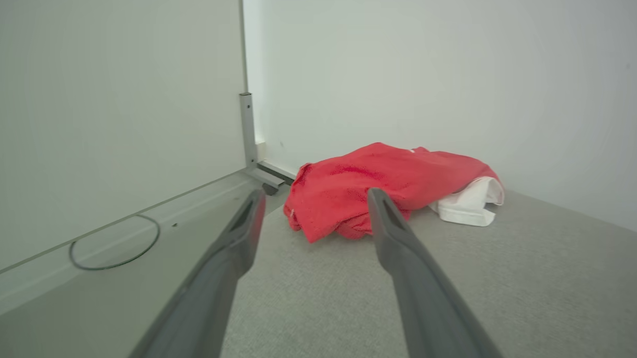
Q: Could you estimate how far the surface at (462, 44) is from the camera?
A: 578 millimeters.
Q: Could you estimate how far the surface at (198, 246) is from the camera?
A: 828 millimeters.
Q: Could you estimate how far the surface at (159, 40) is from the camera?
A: 658 millimeters.
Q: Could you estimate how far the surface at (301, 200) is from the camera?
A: 335 millimeters.
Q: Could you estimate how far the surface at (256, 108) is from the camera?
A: 1045 millimeters.
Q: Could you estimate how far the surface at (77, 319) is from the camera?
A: 589 millimeters.
